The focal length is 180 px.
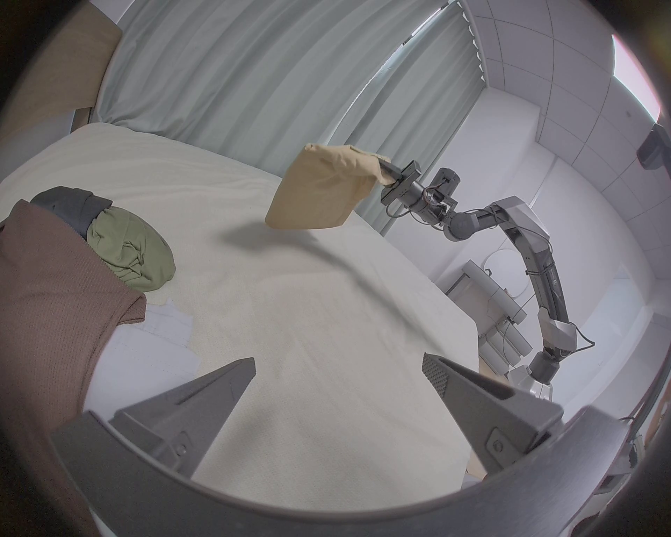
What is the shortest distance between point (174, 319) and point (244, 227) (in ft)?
0.902

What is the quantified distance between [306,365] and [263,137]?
1210 millimetres

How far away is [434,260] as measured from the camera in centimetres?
201.4

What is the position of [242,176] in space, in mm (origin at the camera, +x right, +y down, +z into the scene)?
(-395, -393, 667)

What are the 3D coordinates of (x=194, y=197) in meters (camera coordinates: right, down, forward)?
(-0.327, -0.166, 0.336)

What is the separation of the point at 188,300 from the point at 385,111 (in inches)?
65.35

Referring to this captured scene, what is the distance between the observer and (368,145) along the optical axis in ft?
4.227

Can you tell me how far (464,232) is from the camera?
1.127 ft

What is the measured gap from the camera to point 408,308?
523mm

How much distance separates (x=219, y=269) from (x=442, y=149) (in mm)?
2537

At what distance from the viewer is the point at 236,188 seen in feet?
1.702

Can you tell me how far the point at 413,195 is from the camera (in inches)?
13.81

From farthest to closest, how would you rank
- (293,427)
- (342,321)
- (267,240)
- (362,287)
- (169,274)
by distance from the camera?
(362,287)
(267,240)
(342,321)
(169,274)
(293,427)

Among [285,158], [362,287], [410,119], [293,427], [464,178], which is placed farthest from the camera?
[464,178]

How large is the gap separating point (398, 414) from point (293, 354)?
0.174 m

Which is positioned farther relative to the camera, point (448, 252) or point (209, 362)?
point (448, 252)

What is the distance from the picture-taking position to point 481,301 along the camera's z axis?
6.712 ft

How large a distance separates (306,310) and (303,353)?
7.8 centimetres

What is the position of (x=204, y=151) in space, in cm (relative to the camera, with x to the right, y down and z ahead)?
(-67.5, -60.9, 70.7)

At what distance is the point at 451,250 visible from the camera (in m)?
1.989

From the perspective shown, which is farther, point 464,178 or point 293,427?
point 464,178

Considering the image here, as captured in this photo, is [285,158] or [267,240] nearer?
[267,240]

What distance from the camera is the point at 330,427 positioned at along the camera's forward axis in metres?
0.154
